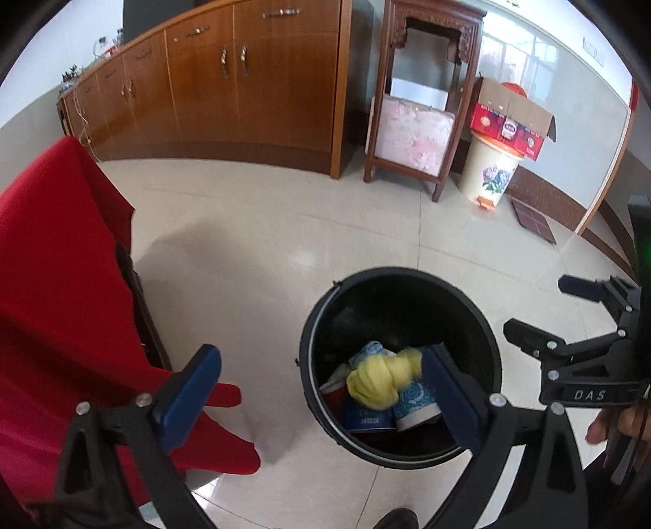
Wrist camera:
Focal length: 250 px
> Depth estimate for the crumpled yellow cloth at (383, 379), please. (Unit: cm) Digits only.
26.3
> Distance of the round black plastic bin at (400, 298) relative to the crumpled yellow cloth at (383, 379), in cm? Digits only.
13.1
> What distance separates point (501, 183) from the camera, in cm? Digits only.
77.4
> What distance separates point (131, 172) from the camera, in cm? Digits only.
103.3
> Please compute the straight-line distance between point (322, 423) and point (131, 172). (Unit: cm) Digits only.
155.4
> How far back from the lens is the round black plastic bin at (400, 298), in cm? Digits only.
35.1
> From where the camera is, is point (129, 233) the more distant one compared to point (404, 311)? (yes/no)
Yes.
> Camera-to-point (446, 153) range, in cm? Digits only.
71.2
